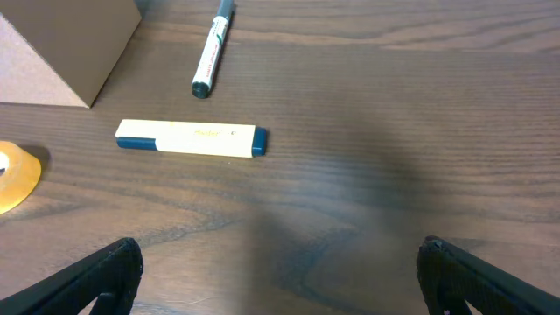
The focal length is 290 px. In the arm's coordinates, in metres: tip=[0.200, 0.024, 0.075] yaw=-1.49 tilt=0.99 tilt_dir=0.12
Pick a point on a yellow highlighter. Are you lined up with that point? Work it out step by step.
Yellow highlighter: pixel (190, 139)
Where the gripper would land if lowered straight down: (285, 292)
Gap right in the image ~ -0.071 m
Gap up in the image ~ 0.103 m
Image right, in the arm's axes = (cos(yaw), sin(yaw)) = (cos(-1.49), sin(-1.49)) = (0.081, -0.997)
Image up, in the arm's axes = (-sin(yaw), cos(yaw)) = (0.997, 0.081)
Move = gap right * image right + gap up * image up = -0.071 * (0.081, -0.997) + 0.103 * (0.997, 0.081) = (0.097, 0.079) m
New position = tip + move = (0.200, 0.024) + (0.097, 0.079) = (0.297, 0.103) m
Length of the move = sqrt(0.097**2 + 0.079**2) = 0.125 m
Lined up (within 0.02 m)? 0.125 >= 0.02, so no
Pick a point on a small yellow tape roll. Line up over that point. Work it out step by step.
Small yellow tape roll: pixel (13, 178)
Where the gripper would land if lowered straight down: (285, 292)
Gap right in the image ~ -0.195 m
Gap up in the image ~ 0.071 m
Image right, in the arm's axes = (cos(yaw), sin(yaw)) = (cos(-1.49), sin(-1.49)) = (0.081, -0.997)
Image up, in the arm's axes = (-sin(yaw), cos(yaw)) = (0.997, 0.081)
Move = gap right * image right + gap up * image up = -0.195 * (0.081, -0.997) + 0.071 * (0.997, 0.081) = (0.055, 0.200) m
New position = tip + move = (0.200, 0.024) + (0.055, 0.200) = (0.255, 0.224) m
Length of the move = sqrt(0.055**2 + 0.200**2) = 0.207 m
Lined up to begin with (within 0.02 m)? 0.207 >= 0.02, so no
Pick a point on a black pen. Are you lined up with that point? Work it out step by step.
Black pen: pixel (213, 48)
Where the gripper would land if lowered straight down: (285, 292)
Gap right in the image ~ -0.067 m
Gap up in the image ~ 0.206 m
Image right, in the arm's axes = (cos(yaw), sin(yaw)) = (cos(-1.49), sin(-1.49)) = (0.081, -0.997)
Image up, in the arm's axes = (-sin(yaw), cos(yaw)) = (0.997, 0.081)
Move = gap right * image right + gap up * image up = -0.067 * (0.081, -0.997) + 0.206 * (0.997, 0.081) = (0.200, 0.083) m
New position = tip + move = (0.200, 0.024) + (0.200, 0.083) = (0.400, 0.107) m
Length of the move = sqrt(0.200**2 + 0.083**2) = 0.217 m
Lined up (within 0.02 m)? 0.217 >= 0.02, so no
